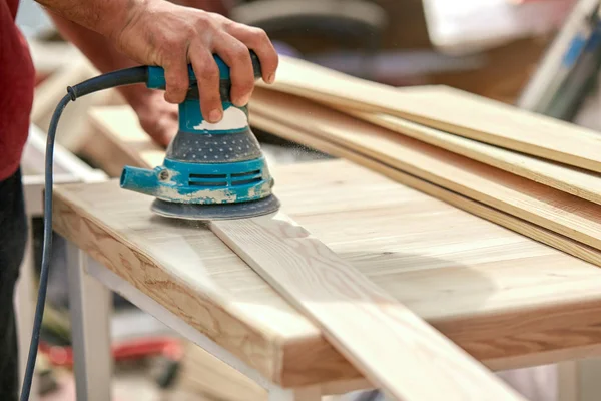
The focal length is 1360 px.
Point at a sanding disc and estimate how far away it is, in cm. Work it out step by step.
Pixel: (216, 210)
Opposite edges: (152, 211), (278, 208)
Size in the image = sqrt((278 - 152)^2 + (211 - 208)^2) = 126 px
Physical size ≈ 12.3 cm
Depth = focal length * physical size / size in the image = 1360 * 12.3 / 126 = 132.8 cm
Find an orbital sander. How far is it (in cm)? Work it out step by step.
Pixel: (208, 160)
Opposite edges: (210, 219), (216, 58)
Size in the image = sqrt((216 - 210)^2 + (219 - 58)^2) = 161 px
Physical size ≈ 15.6 cm
Depth = focal length * physical size / size in the image = 1360 * 15.6 / 161 = 131.8 cm
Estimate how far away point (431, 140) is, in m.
1.471
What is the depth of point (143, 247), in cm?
124.0
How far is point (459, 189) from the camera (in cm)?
138.8
